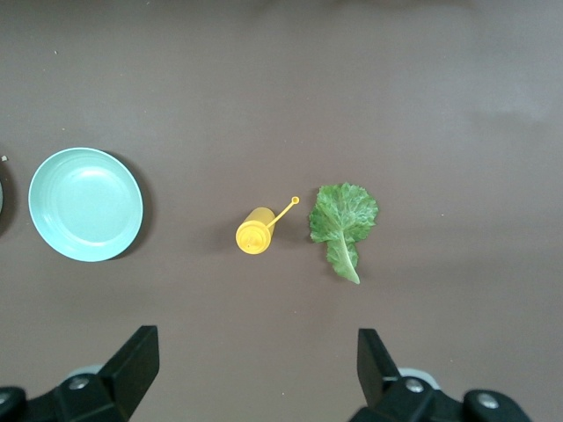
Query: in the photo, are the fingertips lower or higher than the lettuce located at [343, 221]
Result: Lower
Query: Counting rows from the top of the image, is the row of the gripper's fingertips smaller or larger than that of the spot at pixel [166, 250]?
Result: Larger
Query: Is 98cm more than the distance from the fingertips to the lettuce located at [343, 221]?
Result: Yes
